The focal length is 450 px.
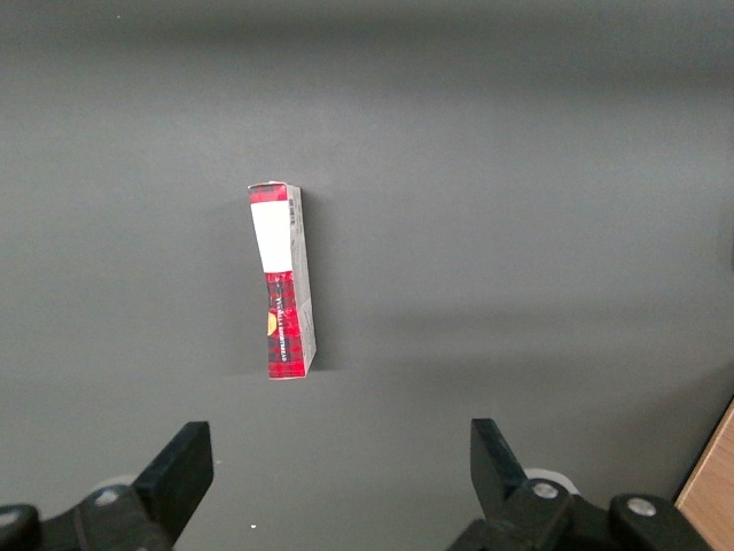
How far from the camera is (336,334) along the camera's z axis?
1.793 feet

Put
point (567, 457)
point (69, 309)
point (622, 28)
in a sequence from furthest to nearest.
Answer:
point (567, 457)
point (69, 309)
point (622, 28)

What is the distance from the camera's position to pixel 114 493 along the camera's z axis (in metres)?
0.100

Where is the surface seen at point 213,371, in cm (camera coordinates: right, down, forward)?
(-19.5, 11.2, 55.4)

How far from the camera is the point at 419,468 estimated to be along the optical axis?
58.6 centimetres

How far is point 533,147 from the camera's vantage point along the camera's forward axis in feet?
1.651

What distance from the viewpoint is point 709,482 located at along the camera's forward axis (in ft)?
1.823

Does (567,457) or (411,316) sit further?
(567,457)

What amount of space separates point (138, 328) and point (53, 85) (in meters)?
0.287

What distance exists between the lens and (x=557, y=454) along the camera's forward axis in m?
0.586

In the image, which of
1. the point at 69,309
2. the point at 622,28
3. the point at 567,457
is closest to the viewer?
the point at 622,28

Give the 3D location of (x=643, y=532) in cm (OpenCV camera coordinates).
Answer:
(5.3, 4.8, 8.5)

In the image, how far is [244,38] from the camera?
0.481 meters

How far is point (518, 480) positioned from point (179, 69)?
0.534m

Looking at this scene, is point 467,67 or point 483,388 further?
point 483,388

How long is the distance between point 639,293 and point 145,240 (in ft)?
1.953

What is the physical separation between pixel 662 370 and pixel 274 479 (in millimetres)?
518

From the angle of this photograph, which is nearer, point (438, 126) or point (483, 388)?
point (438, 126)

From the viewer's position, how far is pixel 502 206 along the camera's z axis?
51.6 cm

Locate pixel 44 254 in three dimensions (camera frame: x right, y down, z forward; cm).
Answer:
(-38.6, -3.2, 52.3)

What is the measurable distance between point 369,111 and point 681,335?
1.534ft

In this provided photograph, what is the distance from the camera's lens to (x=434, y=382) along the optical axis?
1.842 feet

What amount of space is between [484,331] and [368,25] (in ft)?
1.221
